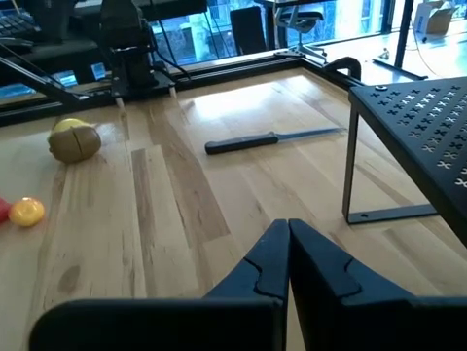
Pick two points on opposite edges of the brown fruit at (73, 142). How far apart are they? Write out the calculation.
True size ≈ 4.8 cm
Edges: (70, 128), (79, 161)
Size in the image = √((79 − 70)² + (161 − 128)²) = 34 px
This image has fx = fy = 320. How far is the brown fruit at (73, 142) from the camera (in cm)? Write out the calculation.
Distance from the camera = focal length × true size ÷ size in the image = 320 × 4.8 ÷ 34 = 45.2 cm
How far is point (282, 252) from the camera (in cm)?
7.8
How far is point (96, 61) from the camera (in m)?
0.881
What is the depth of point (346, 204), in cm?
30.6
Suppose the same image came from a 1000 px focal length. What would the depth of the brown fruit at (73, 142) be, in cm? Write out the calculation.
Distance from the camera = focal length × true size ÷ size in the image = 1000 × 4.8 ÷ 34 = 141.2 cm
